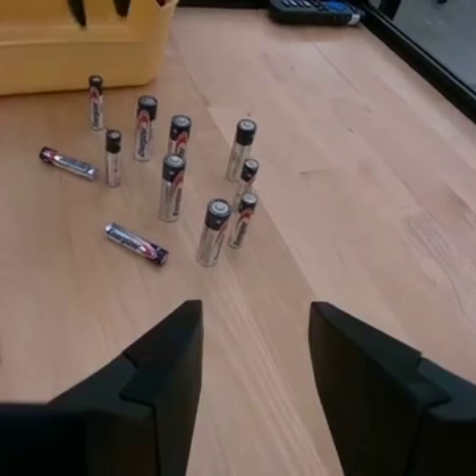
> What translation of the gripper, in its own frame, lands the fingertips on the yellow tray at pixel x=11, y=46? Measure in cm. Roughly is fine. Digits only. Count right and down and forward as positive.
-16, -8, 25
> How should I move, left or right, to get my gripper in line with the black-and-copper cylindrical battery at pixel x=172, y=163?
left
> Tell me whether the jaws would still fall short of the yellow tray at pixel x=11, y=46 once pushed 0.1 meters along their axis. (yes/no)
Yes.
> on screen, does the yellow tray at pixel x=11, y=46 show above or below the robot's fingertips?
Above.
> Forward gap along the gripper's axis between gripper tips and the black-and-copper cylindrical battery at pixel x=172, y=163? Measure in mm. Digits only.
166
